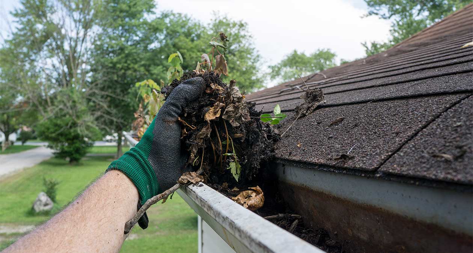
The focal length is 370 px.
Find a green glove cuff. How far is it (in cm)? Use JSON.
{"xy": [139, 167], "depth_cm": 42.3}
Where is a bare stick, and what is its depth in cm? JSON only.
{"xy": [152, 202], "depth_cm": 40.0}
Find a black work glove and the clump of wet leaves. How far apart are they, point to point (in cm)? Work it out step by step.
Black work glove: at (161, 147), depth: about 43.0 cm
Clump of wet leaves: at (225, 132), depth: about 43.2 cm
Gap in the image plane: about 7.6 cm
Depth gap = 43.2 - 43.0 = 0.2 cm
Distance = sqrt(gap in the image plane^2 + depth gap^2) = sqrt(7.6^2 + 0.2^2) = 7.6 cm
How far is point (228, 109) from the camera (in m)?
0.41
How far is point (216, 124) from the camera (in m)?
0.43
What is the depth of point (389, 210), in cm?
28.4
